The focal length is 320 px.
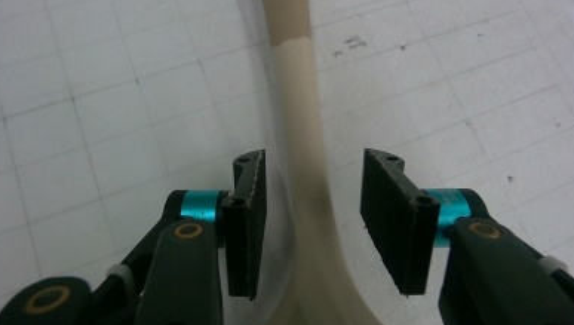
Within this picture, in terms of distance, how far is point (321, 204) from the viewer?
104 millimetres

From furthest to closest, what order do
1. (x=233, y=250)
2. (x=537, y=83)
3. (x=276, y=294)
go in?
(x=537, y=83)
(x=276, y=294)
(x=233, y=250)

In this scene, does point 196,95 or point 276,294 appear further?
point 196,95

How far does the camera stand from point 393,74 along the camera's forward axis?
13.5cm

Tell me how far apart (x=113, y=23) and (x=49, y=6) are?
0.98 inches

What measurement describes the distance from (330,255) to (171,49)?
0.10 metres

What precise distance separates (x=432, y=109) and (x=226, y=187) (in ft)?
0.29

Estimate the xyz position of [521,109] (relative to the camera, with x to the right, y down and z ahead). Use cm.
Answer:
(10.0, -2.3, 13.8)

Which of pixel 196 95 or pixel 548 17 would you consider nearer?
pixel 196 95

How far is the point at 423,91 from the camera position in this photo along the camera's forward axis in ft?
0.44

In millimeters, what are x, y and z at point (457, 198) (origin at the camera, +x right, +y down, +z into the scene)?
(40, 8, 76)

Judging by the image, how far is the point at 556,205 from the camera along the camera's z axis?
130mm

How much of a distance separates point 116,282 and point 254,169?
0.04 metres

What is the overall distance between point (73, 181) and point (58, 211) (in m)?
0.01

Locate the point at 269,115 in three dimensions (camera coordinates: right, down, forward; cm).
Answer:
(-0.7, -1.8, 12.4)

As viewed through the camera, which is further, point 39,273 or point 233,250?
point 39,273

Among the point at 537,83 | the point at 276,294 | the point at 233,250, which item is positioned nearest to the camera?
the point at 233,250

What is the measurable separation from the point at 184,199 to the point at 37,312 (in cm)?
3.7

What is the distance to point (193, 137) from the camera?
0.12m

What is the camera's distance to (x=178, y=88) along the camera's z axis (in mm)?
122

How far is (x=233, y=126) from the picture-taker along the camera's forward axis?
121 millimetres

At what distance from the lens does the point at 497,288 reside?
51 millimetres

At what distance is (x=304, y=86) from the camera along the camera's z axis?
0.13 metres
